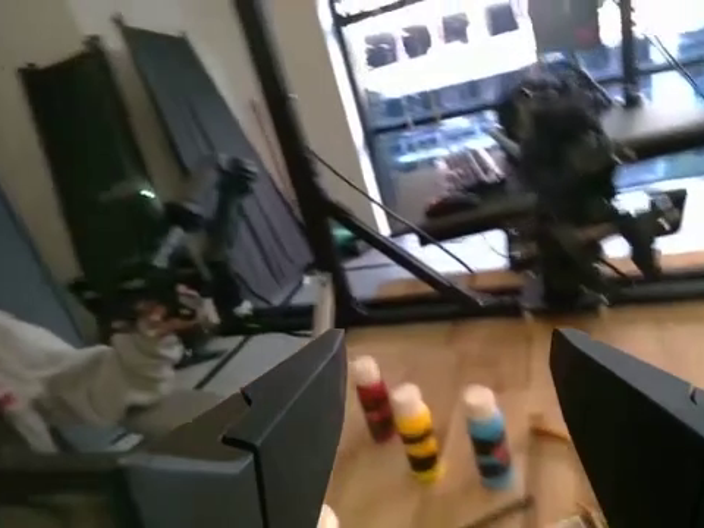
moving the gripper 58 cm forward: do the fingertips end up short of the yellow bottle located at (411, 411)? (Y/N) N.
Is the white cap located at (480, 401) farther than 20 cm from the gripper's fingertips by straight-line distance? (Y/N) Y.
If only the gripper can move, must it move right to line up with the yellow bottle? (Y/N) N.
